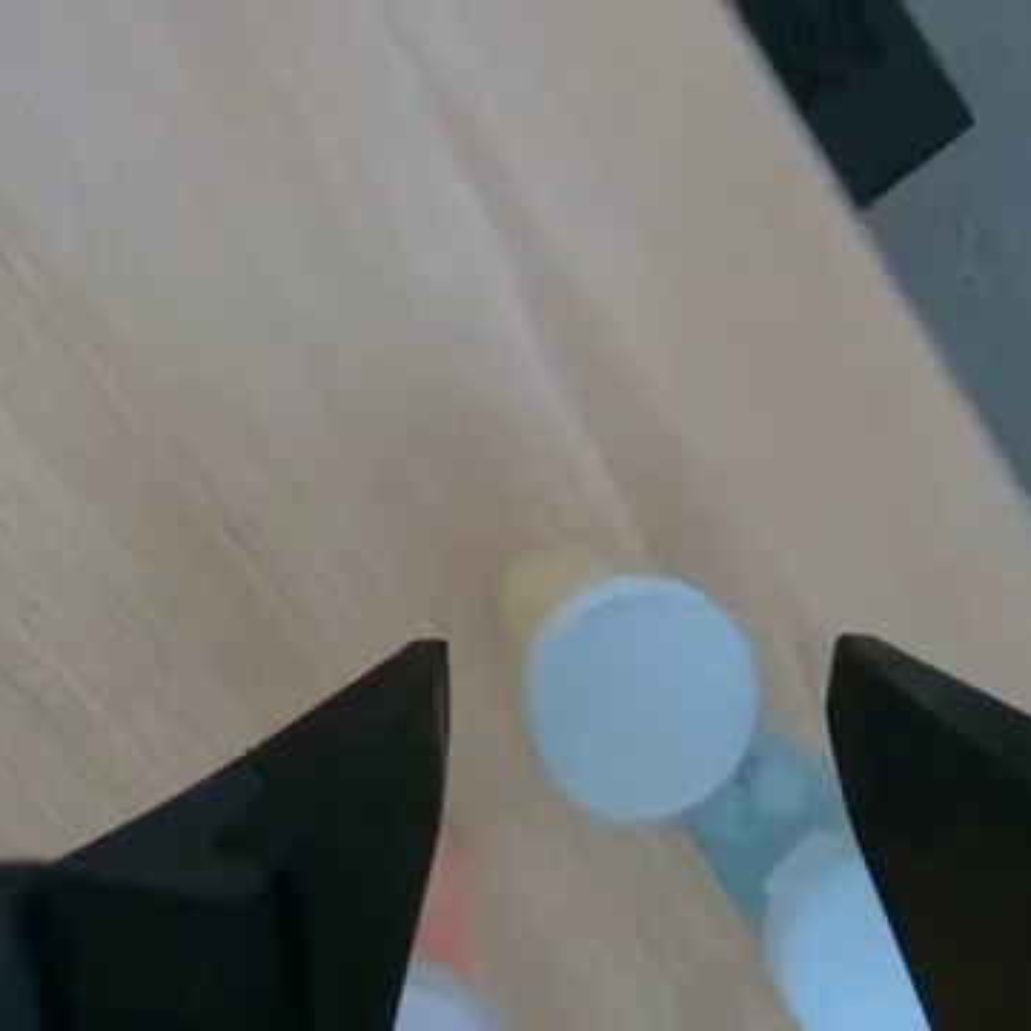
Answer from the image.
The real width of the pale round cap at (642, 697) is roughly 33 millimetres.
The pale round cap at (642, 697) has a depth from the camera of 128 millimetres.
